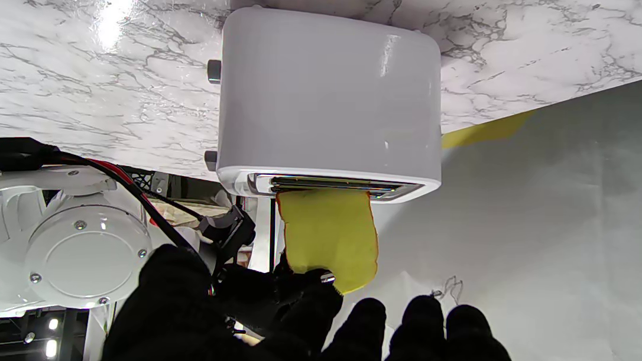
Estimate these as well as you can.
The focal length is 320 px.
The spot at pixel (501, 81) appears at a camera distance of 17.0 in.
Relative to the camera, the spot at pixel (18, 296) sits at a depth of 8.7 in.
The estimated depth of the spot at pixel (554, 76) from the camera is 16.1 in.
The segment joining the spot at pixel (560, 263) and the spot at pixel (87, 203) has a length of 28.0 in.
The z-distance from the camera to the spot at pixel (560, 263) is 22.7 in.
The spot at pixel (391, 5) appears at a camera distance of 12.2 in.
The camera sees the spot at pixel (288, 21) at a depth of 11.6 in.
The spot at pixel (87, 203) has a depth from the camera of 9.2 in.
